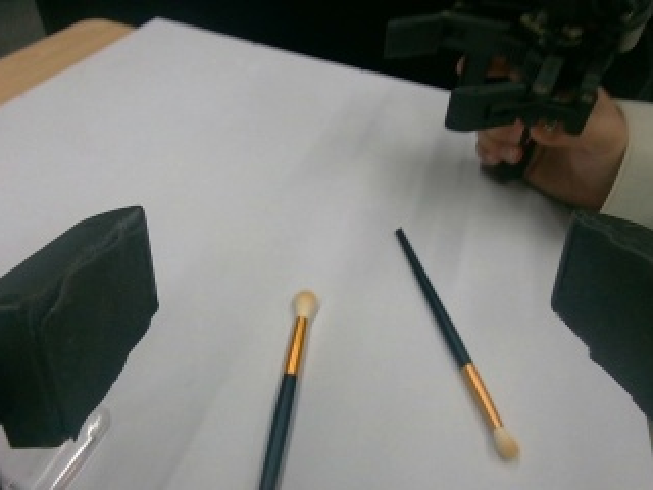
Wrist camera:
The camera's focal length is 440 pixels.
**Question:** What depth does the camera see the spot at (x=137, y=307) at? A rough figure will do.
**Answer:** 8 cm or so.

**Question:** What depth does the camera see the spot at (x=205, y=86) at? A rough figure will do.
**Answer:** 42 cm or so.

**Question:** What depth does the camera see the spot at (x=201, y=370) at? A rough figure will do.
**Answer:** 23 cm or so.

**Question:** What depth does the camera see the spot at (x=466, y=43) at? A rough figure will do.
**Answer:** 29 cm or so.

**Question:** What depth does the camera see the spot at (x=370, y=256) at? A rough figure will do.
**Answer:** 29 cm or so.

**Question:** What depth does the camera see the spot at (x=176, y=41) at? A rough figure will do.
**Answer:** 48 cm or so.

